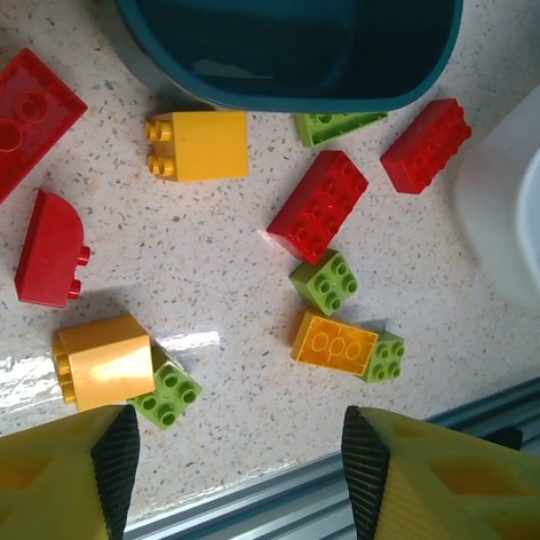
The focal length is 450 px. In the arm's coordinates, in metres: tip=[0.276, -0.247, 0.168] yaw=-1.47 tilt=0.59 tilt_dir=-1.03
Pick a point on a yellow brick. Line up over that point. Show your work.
Yellow brick: pixel (200, 145)
Spot straight below the gripper: (82, 270)
Gap right in the image ≈ 0.051 m
Gap up in the image ≈ 0.060 m
Image right, in the arm's axes = (cos(yaw), sin(yaw)) = (cos(-1.47), sin(-1.47)) = (0.101, -0.995)
Image up, in the arm's axes = (-sin(yaw), cos(yaw)) = (0.995, 0.101)
Move = gap right · image right + gap up · image up = 0.051 · (0.101, -0.995) + 0.060 · (0.995, 0.101) = (0.065, -0.045) m
Goal = tip + move = (0.276, -0.247) + (0.065, -0.045) = (0.341, -0.292) m
Distance to move = √(0.065² + (-0.045)²) = 0.079 m
Lined up already (within 0.02 m)? 0.079 ≥ 0.02, so no
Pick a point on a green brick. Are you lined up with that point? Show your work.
Green brick: pixel (324, 283)
Spot straight below the gripper: (82, 270)
Gap right in the image ≈ 0.137 m
Gap up in the image ≈ -0.019 m
Image right, in the arm's axes = (cos(yaw), sin(yaw)) = (cos(-1.47), sin(-1.47)) = (0.101, -0.995)
Image up, in the arm's axes = (-sin(yaw), cos(yaw)) = (0.995, 0.101)
Move = gap right · image right + gap up · image up = 0.137 · (0.101, -0.995) + (-0.019) · (0.995, 0.101) = (-0.005, -0.138) m
Goal = tip + move = (0.276, -0.247) + (-0.005, -0.138) = (0.271, -0.385) m
Distance to move = √((-0.005)² + (-0.138)²) = 0.138 m
Lined up (within 0.02 m)? 0.138 ≥ 0.02, so no
